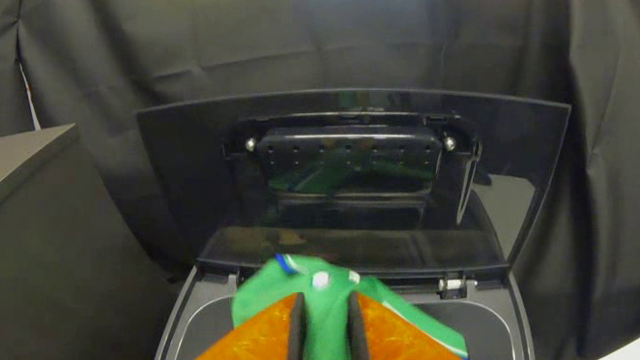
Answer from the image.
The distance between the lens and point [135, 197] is 0.893 m.
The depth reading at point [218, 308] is 0.341 m.
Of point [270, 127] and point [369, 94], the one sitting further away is point [270, 127].
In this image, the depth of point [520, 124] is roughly 0.204 m.
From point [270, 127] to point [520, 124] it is 0.199 m.
